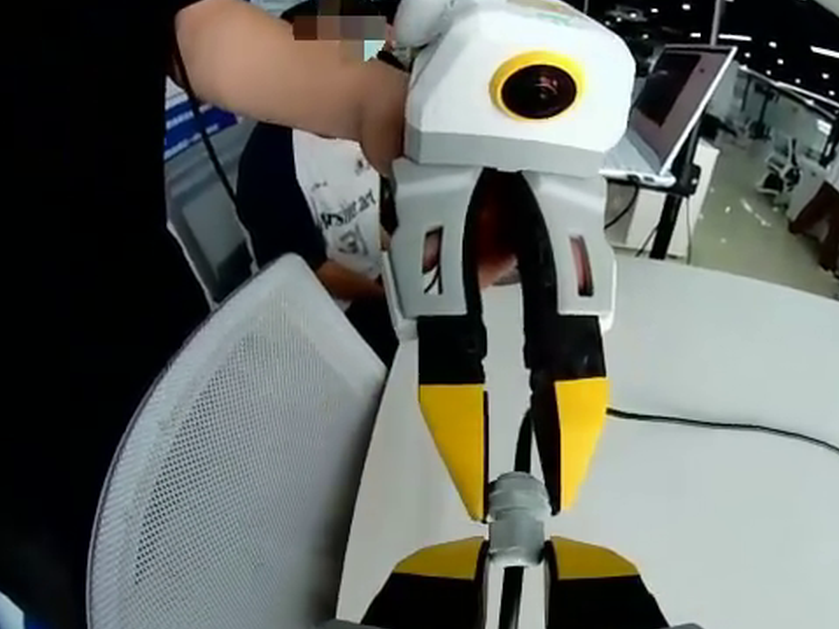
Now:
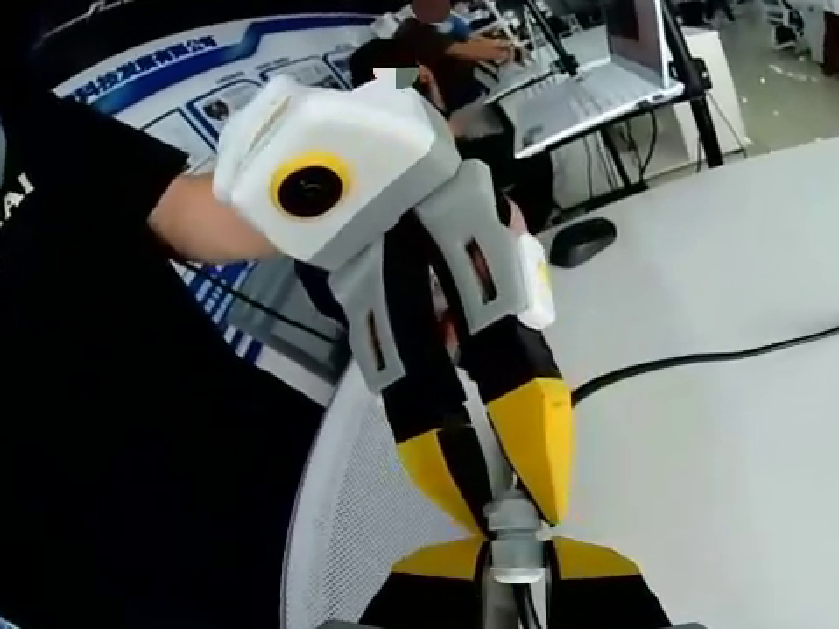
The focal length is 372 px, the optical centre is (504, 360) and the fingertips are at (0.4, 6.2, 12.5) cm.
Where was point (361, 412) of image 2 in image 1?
[249, 329]
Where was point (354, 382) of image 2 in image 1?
[257, 294]
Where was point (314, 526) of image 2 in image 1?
[159, 427]
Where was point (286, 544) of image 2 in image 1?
[124, 435]
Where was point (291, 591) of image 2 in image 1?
[115, 492]
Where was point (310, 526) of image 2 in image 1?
[156, 426]
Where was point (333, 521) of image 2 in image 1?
[178, 427]
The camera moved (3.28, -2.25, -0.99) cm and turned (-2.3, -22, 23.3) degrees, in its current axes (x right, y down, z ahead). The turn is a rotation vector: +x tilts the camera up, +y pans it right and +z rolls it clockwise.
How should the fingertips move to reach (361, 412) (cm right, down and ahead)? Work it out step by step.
Match in image 1: (249, 329)
Lens distortion: too large to triangulate
Depth by eye ≈ 31.8 cm
Right of the camera ≈ -12.9 cm
Down from the camera ≈ 4.8 cm
Offset = (right, down, depth) - fingertips = (-12.9, 4.8, 31.8) - (0.4, 6.2, 12.5) = (-13.3, -1.4, 19.3) cm
Between the fingers? no
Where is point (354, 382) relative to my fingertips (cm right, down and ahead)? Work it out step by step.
Match in image 1: (257, 294)
Lens distortion: too large to triangulate
Depth by eye ≈ 32.1 cm
Right of the camera ≈ -13.7 cm
Down from the camera ≈ 2.1 cm
Offset = (right, down, depth) - fingertips = (-13.7, 2.1, 32.1) - (0.4, 6.2, 12.5) = (-14.1, -4.1, 19.6) cm
Between the fingers? no
